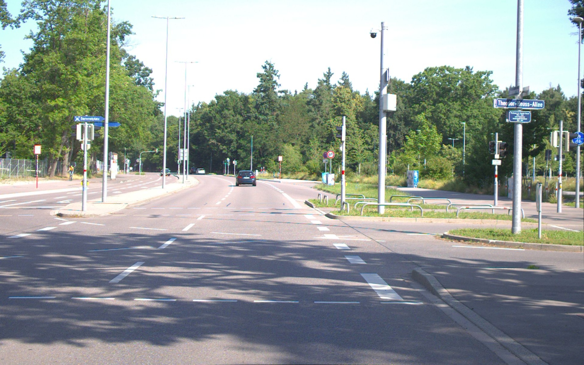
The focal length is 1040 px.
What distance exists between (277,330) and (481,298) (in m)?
3.42

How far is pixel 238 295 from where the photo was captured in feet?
41.1

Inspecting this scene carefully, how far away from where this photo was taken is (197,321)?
1045cm

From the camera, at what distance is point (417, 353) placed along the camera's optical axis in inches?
345

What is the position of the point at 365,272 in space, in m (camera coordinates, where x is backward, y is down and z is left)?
(-15.64, 1.40, -1.13)

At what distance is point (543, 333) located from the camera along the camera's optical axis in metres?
9.83

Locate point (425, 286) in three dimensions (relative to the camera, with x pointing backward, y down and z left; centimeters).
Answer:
(-1399, 143, -182)

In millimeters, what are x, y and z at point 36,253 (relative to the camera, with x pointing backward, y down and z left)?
(-18329, 1313, 4459)

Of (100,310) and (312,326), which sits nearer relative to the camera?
(312,326)

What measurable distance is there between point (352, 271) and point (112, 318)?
5936 millimetres

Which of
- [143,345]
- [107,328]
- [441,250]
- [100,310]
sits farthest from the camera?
[441,250]

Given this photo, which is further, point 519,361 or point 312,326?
point 312,326

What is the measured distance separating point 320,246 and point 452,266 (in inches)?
165

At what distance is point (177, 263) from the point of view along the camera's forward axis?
16620 mm

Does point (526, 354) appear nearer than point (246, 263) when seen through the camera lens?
Yes

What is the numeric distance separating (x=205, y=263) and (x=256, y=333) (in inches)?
278

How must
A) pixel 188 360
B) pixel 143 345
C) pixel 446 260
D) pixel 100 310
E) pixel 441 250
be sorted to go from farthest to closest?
pixel 441 250 → pixel 446 260 → pixel 100 310 → pixel 143 345 → pixel 188 360

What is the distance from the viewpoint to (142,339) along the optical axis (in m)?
9.27

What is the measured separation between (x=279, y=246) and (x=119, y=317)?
1017 centimetres

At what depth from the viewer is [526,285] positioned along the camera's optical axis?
13321 millimetres

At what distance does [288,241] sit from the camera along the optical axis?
22.0m

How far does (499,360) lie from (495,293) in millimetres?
4340

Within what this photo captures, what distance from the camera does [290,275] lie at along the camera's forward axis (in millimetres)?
15027
